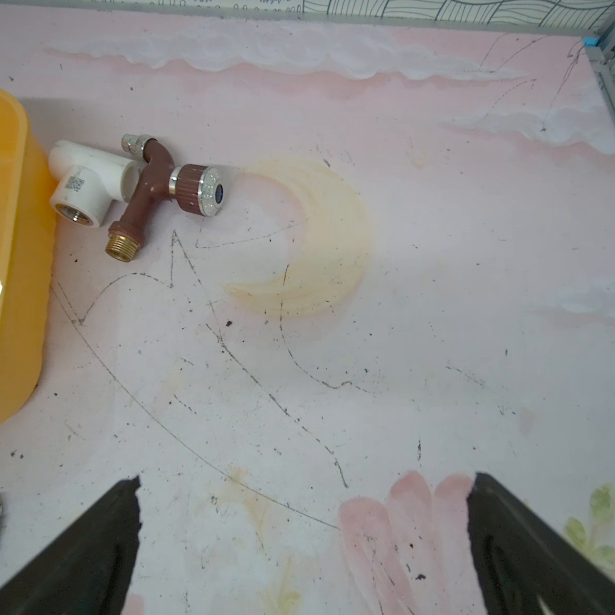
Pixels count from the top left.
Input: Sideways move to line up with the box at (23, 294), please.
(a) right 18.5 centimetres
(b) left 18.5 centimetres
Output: b
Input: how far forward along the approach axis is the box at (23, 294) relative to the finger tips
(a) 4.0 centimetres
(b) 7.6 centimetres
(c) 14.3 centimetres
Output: c
